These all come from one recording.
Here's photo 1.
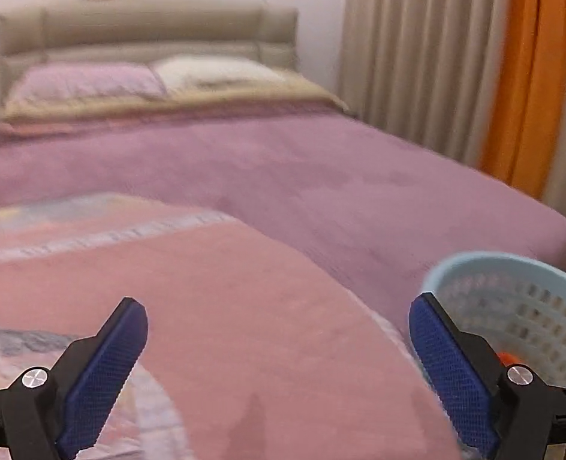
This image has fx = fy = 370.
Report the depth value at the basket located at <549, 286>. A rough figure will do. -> Approximately 37 cm
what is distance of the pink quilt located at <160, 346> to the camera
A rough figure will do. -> Approximately 23 cm
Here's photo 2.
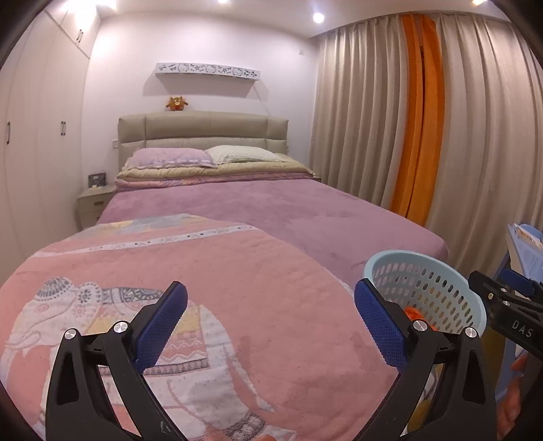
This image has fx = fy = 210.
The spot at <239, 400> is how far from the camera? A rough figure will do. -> Approximately 12 cm
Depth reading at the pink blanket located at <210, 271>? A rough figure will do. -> Approximately 26 cm
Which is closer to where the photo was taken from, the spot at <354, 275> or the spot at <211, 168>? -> The spot at <354, 275>
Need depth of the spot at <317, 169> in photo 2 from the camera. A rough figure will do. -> Approximately 267 cm
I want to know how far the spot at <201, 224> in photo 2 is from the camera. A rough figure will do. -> Approximately 37 cm
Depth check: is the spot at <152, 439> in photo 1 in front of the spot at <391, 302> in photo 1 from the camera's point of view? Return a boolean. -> True
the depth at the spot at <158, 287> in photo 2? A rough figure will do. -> Approximately 22 cm
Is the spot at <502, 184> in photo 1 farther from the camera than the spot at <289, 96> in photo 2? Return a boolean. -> False
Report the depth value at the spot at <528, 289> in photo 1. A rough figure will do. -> Approximately 39 cm
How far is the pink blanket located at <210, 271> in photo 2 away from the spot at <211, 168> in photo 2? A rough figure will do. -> Approximately 141 cm
